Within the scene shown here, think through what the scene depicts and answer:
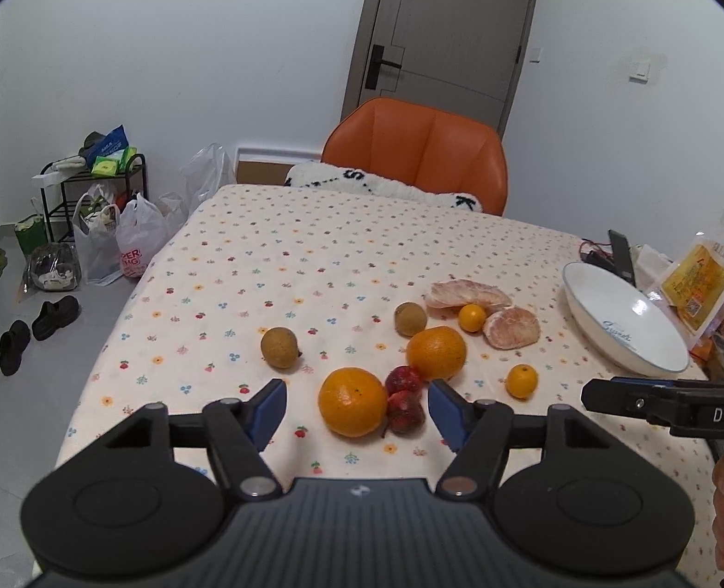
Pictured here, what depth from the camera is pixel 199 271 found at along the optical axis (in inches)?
11.60

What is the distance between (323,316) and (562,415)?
8.38 inches

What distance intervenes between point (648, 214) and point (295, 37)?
1630 mm

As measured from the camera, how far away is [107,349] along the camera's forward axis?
7.77 inches

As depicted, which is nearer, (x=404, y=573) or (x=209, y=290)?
(x=404, y=573)

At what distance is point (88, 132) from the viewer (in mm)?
1265

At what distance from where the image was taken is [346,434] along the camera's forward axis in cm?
18.0

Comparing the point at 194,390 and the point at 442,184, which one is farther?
the point at 442,184

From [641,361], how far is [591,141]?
1242 mm

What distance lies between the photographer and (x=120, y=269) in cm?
129.2

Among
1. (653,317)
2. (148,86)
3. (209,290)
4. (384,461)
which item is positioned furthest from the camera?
(148,86)

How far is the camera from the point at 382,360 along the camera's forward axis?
248 millimetres

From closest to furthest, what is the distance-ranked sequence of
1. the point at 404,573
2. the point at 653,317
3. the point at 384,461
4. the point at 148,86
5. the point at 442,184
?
the point at 404,573
the point at 384,461
the point at 653,317
the point at 442,184
the point at 148,86

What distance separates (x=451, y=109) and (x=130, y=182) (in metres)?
1.69

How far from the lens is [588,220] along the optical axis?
1.11 m

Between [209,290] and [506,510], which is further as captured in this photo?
[209,290]

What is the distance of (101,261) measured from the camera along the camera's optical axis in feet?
4.02

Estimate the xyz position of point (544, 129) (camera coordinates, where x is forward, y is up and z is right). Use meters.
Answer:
(1.339, 0.789, 0.864)

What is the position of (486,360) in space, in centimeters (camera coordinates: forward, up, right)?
(26.7, -5.5, 10.3)

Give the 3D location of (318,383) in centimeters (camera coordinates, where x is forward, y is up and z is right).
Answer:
(21.9, -5.8, -2.9)

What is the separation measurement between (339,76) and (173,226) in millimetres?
1050

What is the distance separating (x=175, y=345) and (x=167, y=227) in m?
1.34

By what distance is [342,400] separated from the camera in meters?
0.18
